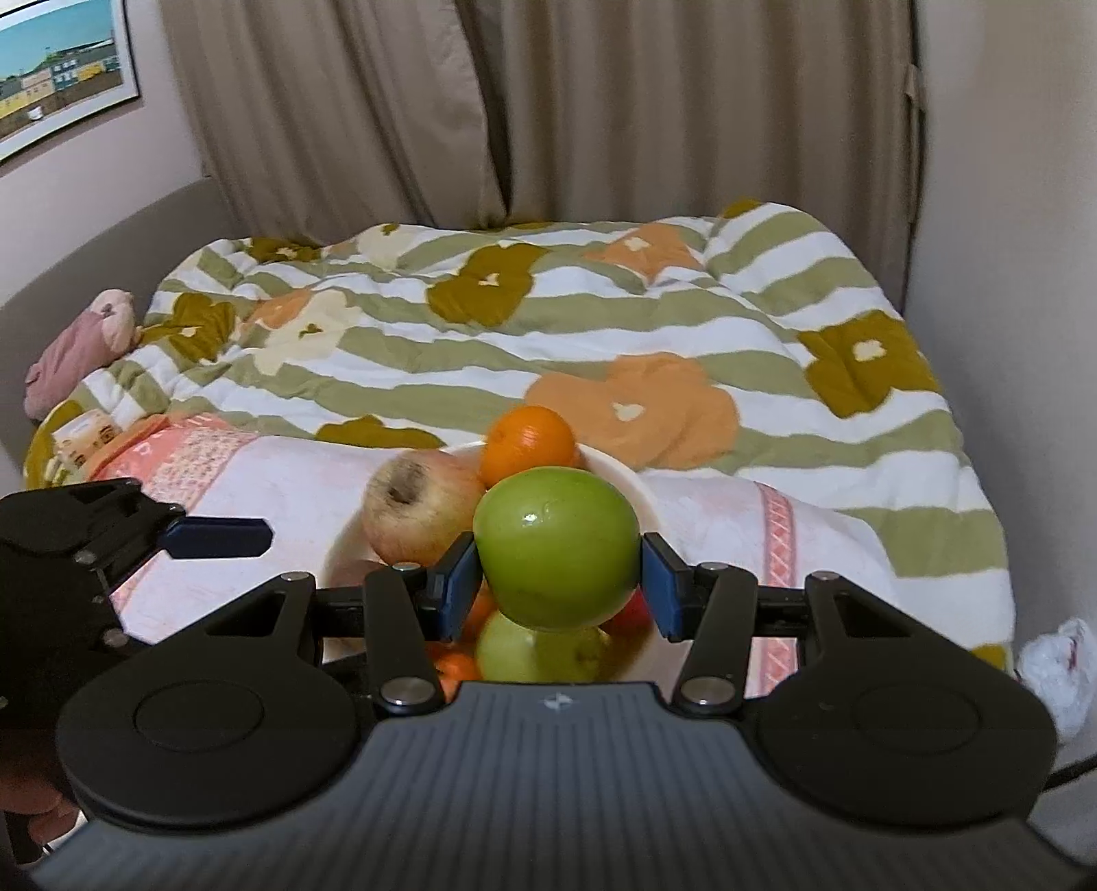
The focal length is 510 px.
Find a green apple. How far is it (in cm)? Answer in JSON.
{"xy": [557, 536], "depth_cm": 12.2}
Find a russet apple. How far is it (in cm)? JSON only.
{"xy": [424, 496], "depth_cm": 25.3}
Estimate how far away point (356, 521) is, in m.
0.29
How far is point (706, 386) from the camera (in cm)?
64.8
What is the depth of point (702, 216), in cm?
119.0
